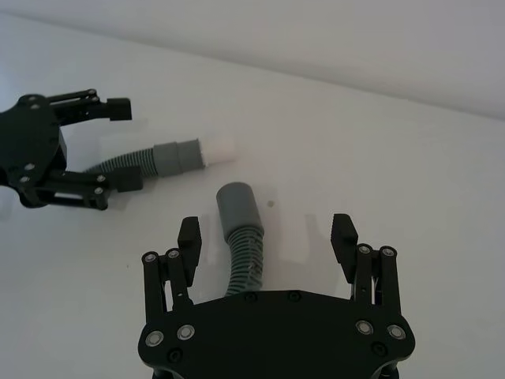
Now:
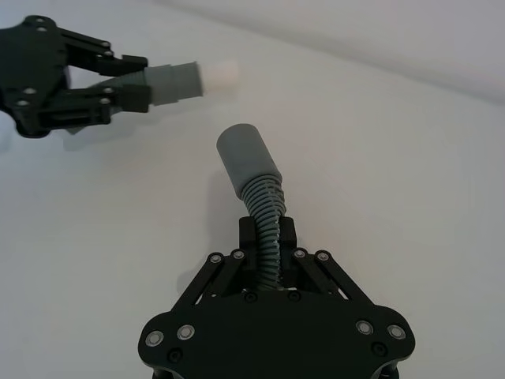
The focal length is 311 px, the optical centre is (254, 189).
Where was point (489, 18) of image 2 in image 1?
[461, 43]
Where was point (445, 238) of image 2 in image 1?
[438, 260]
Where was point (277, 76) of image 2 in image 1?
[267, 112]
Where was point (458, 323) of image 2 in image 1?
[458, 344]
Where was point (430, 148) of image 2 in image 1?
[418, 171]
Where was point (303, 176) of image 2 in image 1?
[299, 210]
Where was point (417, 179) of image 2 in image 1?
[407, 203]
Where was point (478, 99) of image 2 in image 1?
[460, 118]
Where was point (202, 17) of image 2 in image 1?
[192, 59]
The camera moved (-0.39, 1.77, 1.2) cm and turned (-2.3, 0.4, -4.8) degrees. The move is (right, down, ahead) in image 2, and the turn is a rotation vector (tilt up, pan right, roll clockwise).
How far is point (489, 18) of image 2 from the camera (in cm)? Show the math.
Same point in image 1: (461, 43)
Lens distortion: small
Without the rotation = (461, 43) rotated by (2.3, -0.4, 4.8) degrees = (474, 46)
Parallax in y = 46 - 18 = 28 px
Pixels from centre = 46 - 189 = -143 px
Depth = (focal length · move down - pixels from centre · move ahead) / parallax = (311 · 1.77 - (-143) · 1.2) / 28 = (550.47 - (-171.6)) / 28 = 722.07 / 28 = 25.8 cm
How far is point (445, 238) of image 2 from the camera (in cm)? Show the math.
Same point in image 1: (438, 260)
Lens distortion: small
Without the rotation = (438, 260) rotated by (2.3, -0.4, 4.8) degrees = (427, 262)
Parallax in y = 262 - 238 = 24 px
Pixels from centre = 262 - 189 = 73 px
Depth = (focal length · move down - pixels from centre · move ahead) / parallax = (311 · 1.77 - 73 · 1.2) / 24 = (550.47 - 87.6) / 24 = 462.87 / 24 = 19.3 cm
